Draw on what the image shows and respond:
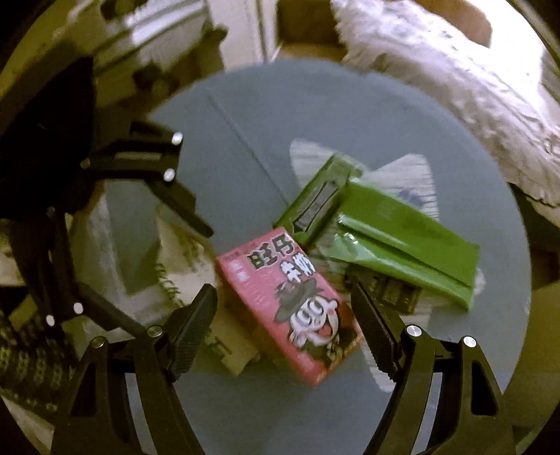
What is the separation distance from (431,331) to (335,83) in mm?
306

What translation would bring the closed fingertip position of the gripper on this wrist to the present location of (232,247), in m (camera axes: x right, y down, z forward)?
(-0.040, -0.025, 0.042)

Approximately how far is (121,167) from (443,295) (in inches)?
9.99

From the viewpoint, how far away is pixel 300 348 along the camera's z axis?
3.99 inches

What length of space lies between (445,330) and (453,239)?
8.0 centimetres

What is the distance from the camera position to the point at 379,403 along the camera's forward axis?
0.386 feet

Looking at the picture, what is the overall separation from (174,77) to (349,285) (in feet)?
1.85

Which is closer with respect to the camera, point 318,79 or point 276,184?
point 276,184

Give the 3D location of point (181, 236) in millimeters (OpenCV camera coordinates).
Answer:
(-73, 3, 146)

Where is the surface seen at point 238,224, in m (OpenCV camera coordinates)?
(-0.036, -0.008, 0.179)

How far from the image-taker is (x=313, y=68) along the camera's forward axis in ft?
0.82

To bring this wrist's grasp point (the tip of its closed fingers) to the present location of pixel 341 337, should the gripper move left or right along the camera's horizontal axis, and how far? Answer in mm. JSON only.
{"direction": "right", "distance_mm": 33}

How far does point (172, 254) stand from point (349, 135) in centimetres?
20.1

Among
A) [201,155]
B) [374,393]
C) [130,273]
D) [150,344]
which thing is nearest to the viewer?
[150,344]

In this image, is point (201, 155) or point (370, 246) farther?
point (201, 155)

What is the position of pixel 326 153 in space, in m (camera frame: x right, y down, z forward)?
(0.043, -0.077, 0.198)

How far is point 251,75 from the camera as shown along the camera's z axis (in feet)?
0.83

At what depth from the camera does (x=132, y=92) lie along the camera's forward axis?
1.037ft

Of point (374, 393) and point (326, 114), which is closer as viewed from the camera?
point (374, 393)

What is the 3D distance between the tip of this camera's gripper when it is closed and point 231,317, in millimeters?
38

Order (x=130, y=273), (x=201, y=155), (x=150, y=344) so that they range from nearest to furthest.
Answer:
(x=150, y=344) → (x=130, y=273) → (x=201, y=155)

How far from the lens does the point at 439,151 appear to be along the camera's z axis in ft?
0.63

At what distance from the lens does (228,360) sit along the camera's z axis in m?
0.12

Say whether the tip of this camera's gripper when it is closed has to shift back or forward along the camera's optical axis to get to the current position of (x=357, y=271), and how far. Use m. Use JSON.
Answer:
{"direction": "forward", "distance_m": 0.026}

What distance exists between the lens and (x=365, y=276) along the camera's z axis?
153mm

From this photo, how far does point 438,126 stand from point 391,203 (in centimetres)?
18.1

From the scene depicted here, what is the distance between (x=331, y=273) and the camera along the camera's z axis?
15.8 cm
